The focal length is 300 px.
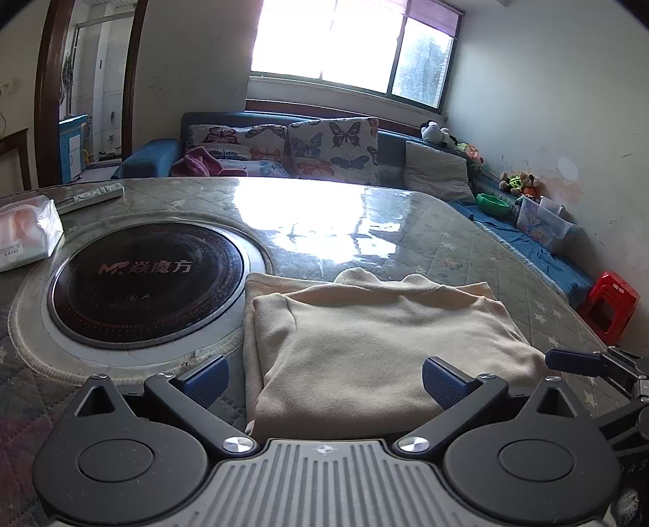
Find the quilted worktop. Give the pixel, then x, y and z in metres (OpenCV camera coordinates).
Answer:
[446, 243], at (0.202, -0.069, 0.468)

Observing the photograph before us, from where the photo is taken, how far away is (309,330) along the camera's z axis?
20.7cm

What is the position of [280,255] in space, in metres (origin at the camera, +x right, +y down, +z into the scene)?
(-0.051, -0.034, 0.339)

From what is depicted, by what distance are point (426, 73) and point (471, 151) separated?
105.1cm

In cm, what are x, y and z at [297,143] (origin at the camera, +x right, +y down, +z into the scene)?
(-16.9, -85.8, 167.9)

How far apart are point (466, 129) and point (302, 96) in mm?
1576

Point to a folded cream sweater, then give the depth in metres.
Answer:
[365,349], 0.209 metres

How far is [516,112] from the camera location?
178.4cm

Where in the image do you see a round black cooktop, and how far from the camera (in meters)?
(146, 279), 0.262 meters

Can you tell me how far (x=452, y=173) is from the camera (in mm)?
2033

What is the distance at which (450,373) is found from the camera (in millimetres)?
109

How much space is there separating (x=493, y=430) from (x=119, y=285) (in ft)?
1.016

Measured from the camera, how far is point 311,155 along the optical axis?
1.724 metres

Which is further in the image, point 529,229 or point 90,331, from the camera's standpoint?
point 529,229

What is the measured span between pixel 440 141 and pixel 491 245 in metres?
2.002

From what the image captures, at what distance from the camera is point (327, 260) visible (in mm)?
349

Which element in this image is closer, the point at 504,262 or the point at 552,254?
the point at 504,262

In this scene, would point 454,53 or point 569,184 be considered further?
point 454,53

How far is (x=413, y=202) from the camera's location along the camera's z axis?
0.624 m

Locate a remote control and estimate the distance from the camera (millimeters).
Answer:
[91,196], 366 millimeters

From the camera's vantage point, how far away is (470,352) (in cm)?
22.1
